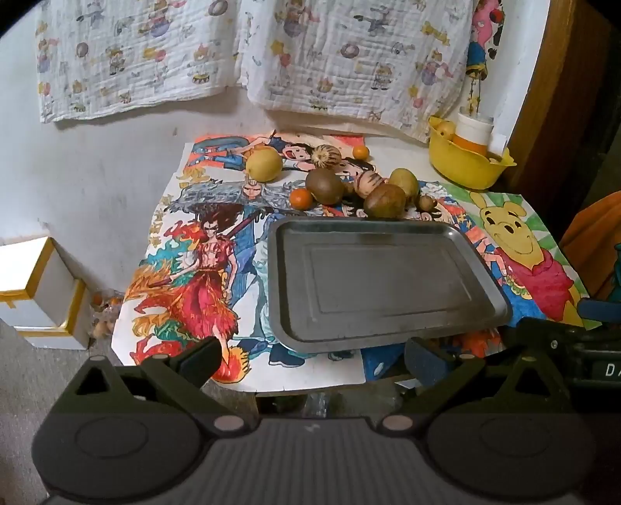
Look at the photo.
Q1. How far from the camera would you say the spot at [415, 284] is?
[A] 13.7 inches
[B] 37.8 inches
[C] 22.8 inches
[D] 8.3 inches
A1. A

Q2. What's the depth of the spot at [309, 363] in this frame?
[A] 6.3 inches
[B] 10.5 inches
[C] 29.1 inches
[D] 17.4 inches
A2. B

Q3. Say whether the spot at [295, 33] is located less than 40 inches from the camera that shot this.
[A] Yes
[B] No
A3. A

